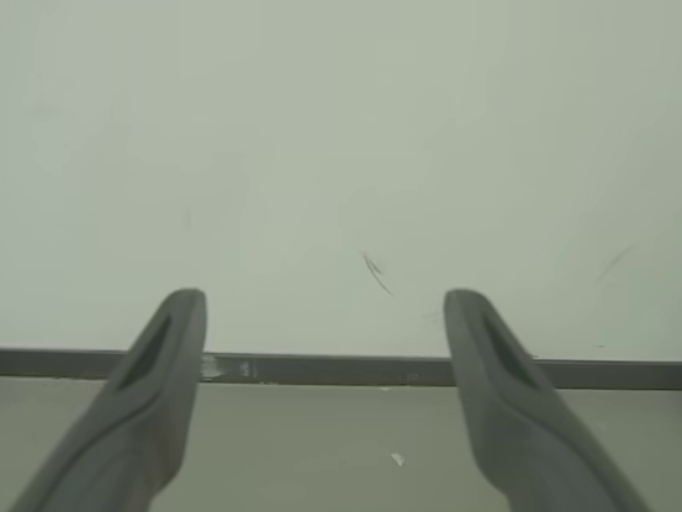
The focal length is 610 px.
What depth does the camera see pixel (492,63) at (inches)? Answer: 20.9 in
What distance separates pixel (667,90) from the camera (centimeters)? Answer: 53.9 cm
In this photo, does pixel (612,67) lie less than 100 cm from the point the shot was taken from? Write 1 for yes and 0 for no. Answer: 1
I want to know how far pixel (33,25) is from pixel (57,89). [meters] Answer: 0.060 m
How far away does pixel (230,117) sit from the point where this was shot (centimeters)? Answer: 57.0 cm
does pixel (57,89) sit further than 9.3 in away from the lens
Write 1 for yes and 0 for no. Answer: 1
